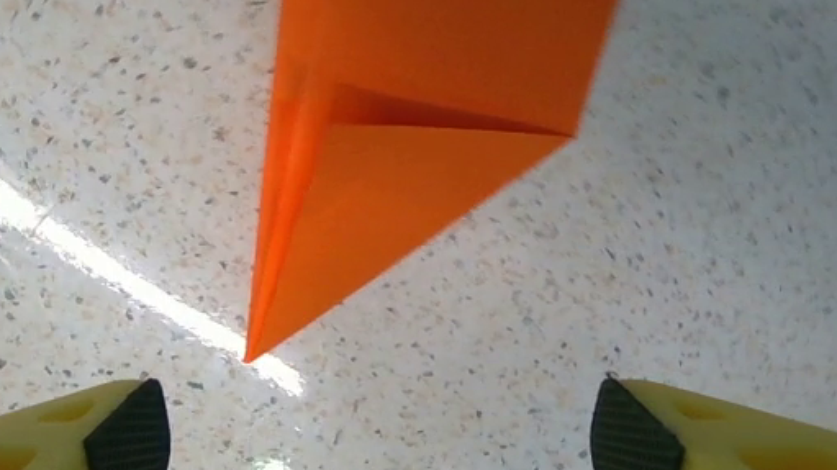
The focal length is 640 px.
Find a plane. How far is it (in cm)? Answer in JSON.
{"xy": [433, 69], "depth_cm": 19.9}
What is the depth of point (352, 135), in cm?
18.4
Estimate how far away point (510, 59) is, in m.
0.21
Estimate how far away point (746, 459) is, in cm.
6.8
